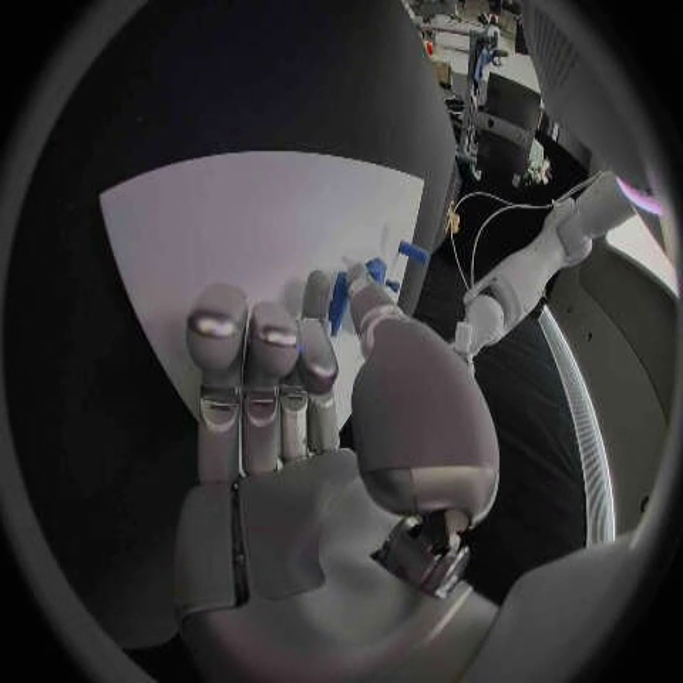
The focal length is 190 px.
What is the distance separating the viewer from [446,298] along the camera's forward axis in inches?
69.04

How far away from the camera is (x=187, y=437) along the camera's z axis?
93 millimetres

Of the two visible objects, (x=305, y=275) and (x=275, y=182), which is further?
(x=305, y=275)

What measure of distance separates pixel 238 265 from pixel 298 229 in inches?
1.69

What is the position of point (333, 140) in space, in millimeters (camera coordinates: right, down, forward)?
(-1, -109, 103)

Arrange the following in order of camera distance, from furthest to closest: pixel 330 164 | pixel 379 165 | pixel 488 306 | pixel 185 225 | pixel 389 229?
pixel 488 306 → pixel 389 229 → pixel 379 165 → pixel 330 164 → pixel 185 225

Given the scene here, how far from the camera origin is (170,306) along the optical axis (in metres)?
0.06

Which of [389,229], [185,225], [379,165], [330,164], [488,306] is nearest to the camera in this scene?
[185,225]

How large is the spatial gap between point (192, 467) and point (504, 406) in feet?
5.04

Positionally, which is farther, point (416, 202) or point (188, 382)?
point (416, 202)

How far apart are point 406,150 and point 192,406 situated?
299 millimetres

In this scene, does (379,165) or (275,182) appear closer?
(275,182)

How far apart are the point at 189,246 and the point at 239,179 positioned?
0.03m

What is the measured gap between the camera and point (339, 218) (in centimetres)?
13.7

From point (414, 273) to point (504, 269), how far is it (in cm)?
23.9

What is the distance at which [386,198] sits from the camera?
0.18m

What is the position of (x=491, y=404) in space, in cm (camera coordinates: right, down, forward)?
(101.1, 33.6, 97.5)

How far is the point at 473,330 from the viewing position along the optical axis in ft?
1.16

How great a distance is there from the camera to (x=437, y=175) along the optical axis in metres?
0.35

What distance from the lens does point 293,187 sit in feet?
0.31

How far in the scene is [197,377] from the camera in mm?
86

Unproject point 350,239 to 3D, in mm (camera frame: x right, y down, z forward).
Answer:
(13, -72, 161)

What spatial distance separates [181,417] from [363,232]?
0.19 metres
